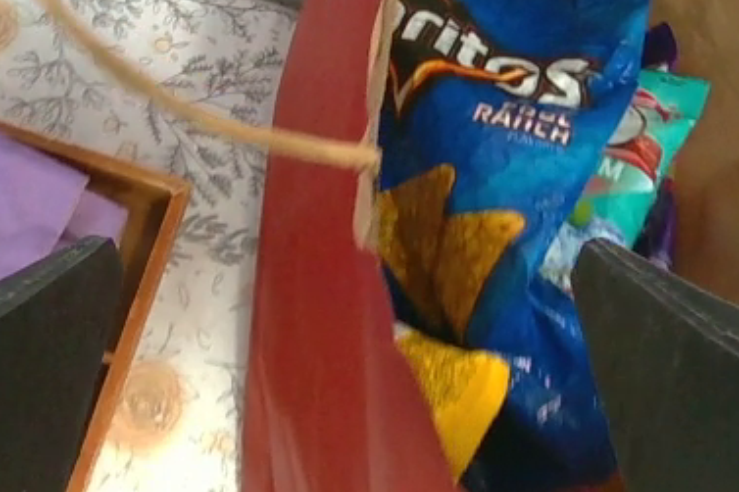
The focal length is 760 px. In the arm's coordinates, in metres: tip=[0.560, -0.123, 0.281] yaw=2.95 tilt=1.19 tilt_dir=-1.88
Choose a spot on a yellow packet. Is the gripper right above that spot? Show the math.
Yellow packet: pixel (461, 381)
Where the gripper would land: (208, 345)
Gap right in the image: about 0.070 m
Gap up in the image: about -0.021 m
Image right, in the arm's axes = (cos(yaw), sin(yaw)) = (cos(2.95), sin(2.95)) = (-0.982, 0.190)
Image up, in the arm's axes = (-sin(yaw), cos(yaw)) = (-0.190, -0.982)
Move = gap right * image right + gap up * image up = 0.070 * (-0.982, 0.190) + (-0.021) * (-0.190, -0.982) = (-0.065, 0.034) m
New position = tip + move = (0.560, -0.123) + (-0.065, 0.034) = (0.495, -0.089) m
Distance to move = sqrt((-0.065)^2 + 0.034^2) = 0.073 m
Lined up (within 0.02 m)? 0.073 >= 0.02, so no
